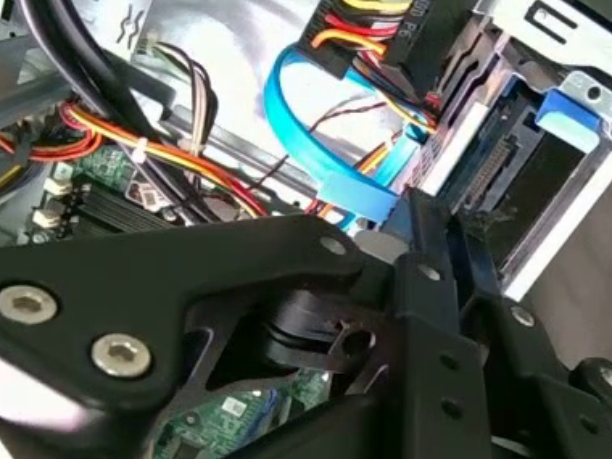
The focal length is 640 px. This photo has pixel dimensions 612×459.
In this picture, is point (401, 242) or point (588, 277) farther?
point (588, 277)

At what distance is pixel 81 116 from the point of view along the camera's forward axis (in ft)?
0.821

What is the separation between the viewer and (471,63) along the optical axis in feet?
0.761

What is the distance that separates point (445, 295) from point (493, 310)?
0.015m

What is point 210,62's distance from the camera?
1.100 feet

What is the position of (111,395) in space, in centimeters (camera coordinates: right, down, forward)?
(-2.0, 1.7, 6.7)

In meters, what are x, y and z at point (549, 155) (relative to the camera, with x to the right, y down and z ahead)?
(0.067, -0.021, 0.172)

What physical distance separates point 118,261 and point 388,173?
0.598ft

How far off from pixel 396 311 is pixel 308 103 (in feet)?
0.808

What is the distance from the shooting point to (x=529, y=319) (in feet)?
0.394

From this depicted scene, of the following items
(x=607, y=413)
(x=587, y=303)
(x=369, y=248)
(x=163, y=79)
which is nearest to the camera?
(x=607, y=413)

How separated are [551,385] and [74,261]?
70 mm

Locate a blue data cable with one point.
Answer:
(295, 136)

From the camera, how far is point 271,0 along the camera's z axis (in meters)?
0.317

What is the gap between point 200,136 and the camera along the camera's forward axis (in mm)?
280

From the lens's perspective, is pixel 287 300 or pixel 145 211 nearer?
pixel 287 300

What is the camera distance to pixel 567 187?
175 mm

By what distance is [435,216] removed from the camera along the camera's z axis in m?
0.148
